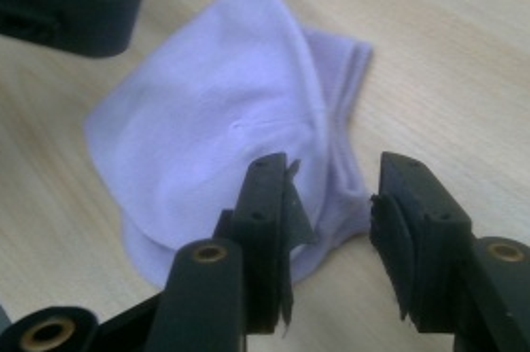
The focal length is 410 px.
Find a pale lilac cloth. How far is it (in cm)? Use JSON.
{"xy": [239, 95], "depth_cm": 13.3}
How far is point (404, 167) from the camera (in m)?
0.087
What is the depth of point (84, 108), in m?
0.175
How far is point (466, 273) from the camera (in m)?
0.067
